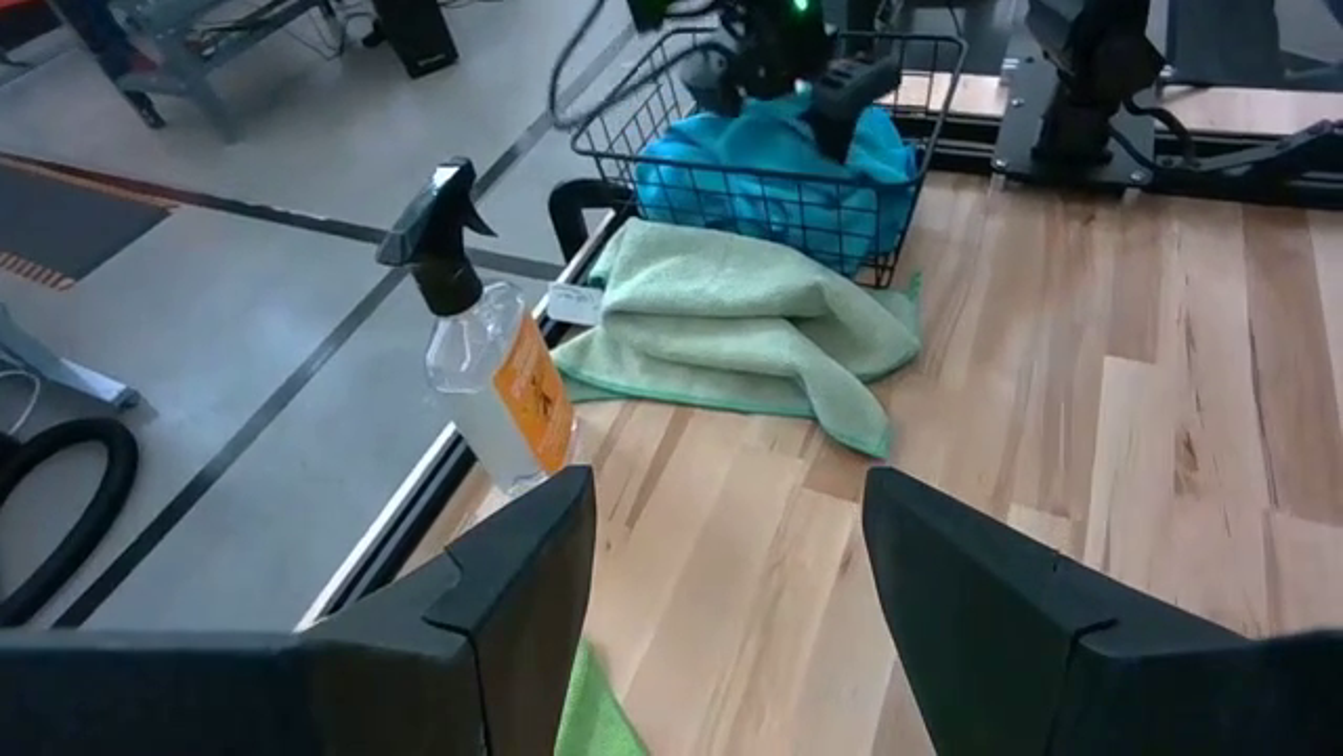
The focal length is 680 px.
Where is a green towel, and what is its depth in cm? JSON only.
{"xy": [739, 328], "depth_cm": 51.0}
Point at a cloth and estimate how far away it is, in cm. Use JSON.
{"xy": [842, 221], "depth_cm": 53.1}
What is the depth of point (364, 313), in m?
2.013
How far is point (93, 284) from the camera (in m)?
2.360
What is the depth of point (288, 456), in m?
1.682
